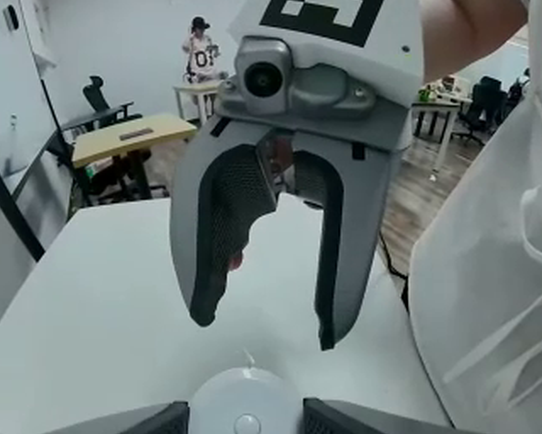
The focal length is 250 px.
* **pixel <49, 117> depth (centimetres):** 116.6
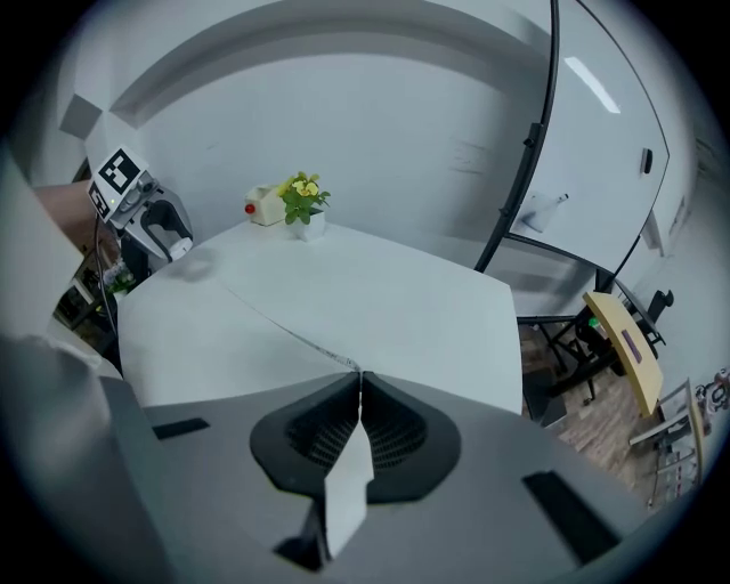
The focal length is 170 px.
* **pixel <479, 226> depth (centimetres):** 73.1
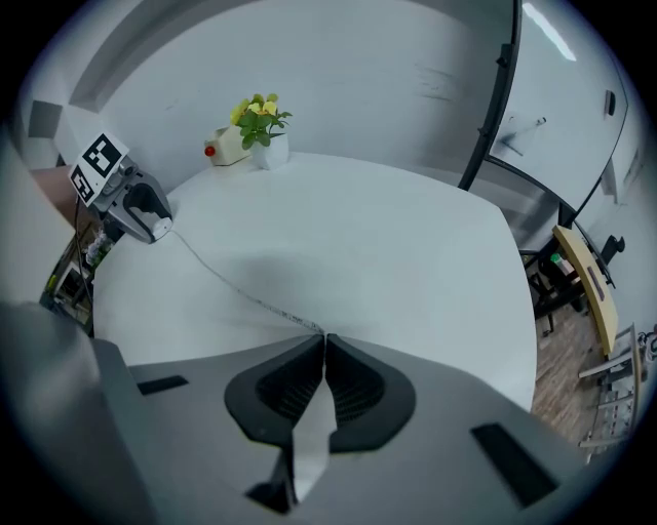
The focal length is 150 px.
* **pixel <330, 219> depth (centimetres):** 19.5
